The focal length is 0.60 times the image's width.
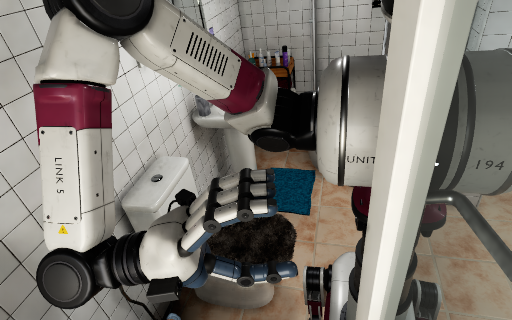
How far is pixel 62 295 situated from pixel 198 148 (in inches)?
65.61

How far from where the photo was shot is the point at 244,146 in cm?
207.9

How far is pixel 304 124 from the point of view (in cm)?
54.4

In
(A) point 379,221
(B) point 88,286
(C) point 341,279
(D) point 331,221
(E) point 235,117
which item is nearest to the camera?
(A) point 379,221

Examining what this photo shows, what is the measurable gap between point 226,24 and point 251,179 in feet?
7.549

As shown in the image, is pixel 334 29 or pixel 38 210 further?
pixel 334 29

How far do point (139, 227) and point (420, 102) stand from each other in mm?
1306

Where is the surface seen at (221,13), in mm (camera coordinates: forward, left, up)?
(2250, 251, 1067)

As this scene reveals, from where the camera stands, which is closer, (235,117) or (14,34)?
(235,117)

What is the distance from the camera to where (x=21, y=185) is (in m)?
0.889

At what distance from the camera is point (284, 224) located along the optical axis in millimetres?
1494

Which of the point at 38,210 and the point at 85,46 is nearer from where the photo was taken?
the point at 85,46

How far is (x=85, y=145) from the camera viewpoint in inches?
12.96

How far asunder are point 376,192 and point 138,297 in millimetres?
1450

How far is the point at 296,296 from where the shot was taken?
5.461 feet

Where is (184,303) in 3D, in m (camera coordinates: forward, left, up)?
(1.712, 0.396, -0.795)

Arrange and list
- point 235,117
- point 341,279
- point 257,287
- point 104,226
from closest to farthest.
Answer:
1. point 104,226
2. point 235,117
3. point 341,279
4. point 257,287

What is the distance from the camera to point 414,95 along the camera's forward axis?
0.720ft

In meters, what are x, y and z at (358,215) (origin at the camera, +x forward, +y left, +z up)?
(0.637, -0.211, -0.114)

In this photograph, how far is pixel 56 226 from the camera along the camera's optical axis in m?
0.338

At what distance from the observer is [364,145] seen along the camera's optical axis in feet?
1.515

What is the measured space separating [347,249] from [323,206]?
0.393m
